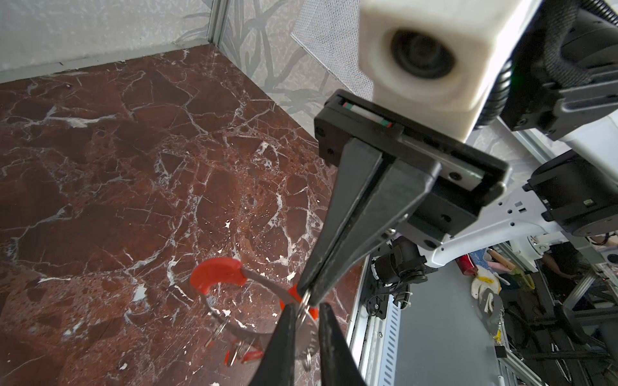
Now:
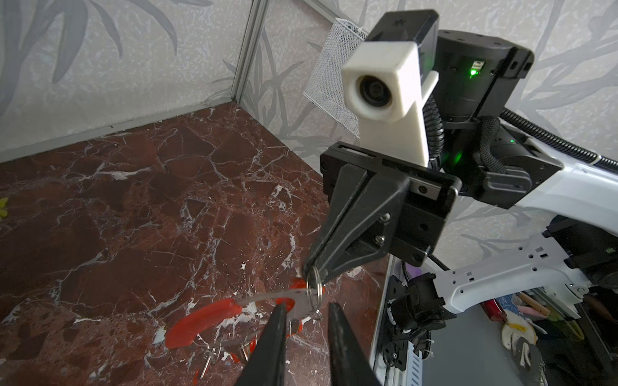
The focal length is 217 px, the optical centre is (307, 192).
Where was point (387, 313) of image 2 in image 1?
[371, 269]
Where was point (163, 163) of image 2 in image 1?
[131, 111]
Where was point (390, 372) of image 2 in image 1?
[371, 320]
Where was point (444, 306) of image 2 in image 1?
[426, 263]
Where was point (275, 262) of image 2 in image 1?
[261, 221]
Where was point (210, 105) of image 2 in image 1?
[184, 46]
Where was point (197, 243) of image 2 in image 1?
[176, 200]
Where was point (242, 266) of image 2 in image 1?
[227, 225]
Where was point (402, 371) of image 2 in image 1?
[382, 319]
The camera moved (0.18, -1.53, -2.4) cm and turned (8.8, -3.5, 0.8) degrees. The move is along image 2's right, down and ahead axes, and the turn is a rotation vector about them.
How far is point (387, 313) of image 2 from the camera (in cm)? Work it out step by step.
Match in image 1: (371, 269)
Lens distortion: small, but non-square pixels can throw off triangulation
Estimated depth: about 51.5 cm
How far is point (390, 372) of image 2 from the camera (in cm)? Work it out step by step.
Match in image 1: (371, 320)
Lens distortion: small, but non-square pixels can throw off triangulation
Estimated depth: about 44.4 cm
